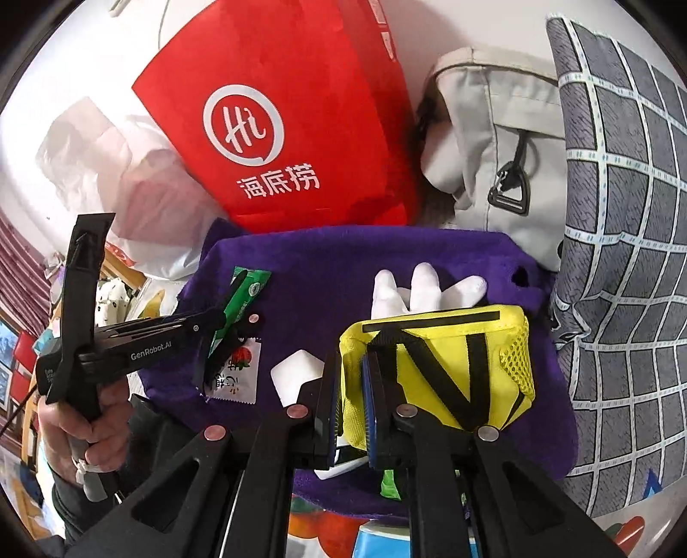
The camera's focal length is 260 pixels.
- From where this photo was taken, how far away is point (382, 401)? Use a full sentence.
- Point (382, 401) appears at a camera distance of 8.0 cm.
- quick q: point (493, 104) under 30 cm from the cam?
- yes
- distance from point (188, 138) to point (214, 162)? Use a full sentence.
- The 3D distance between point (188, 138) and point (214, 162) comes to 4.1 cm.
